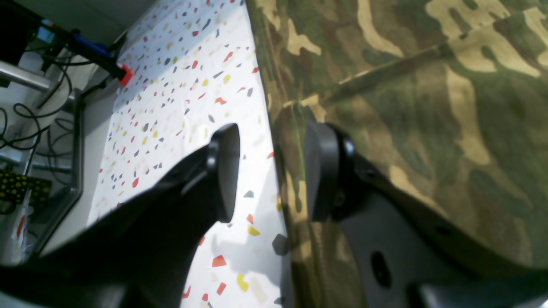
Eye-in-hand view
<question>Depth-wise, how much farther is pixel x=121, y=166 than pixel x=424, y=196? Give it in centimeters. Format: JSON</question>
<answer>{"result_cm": 22.1}</answer>
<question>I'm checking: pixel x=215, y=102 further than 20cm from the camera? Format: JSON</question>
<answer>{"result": true}</answer>
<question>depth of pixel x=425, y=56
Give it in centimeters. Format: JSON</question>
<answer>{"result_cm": 13.9}</answer>
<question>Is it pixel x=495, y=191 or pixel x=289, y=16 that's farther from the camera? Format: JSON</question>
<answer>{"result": "pixel x=289, y=16"}</answer>
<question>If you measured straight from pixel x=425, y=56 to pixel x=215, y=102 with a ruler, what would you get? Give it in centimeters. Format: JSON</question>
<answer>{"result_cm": 19.7}</answer>
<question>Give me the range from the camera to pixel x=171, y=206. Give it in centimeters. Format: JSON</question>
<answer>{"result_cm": 7.1}</answer>
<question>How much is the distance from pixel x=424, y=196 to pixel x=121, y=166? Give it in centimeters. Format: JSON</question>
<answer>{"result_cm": 37.5}</answer>
